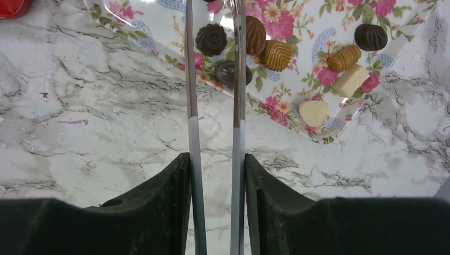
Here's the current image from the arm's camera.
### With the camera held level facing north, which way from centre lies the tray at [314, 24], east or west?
east

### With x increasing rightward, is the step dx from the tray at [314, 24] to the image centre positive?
no

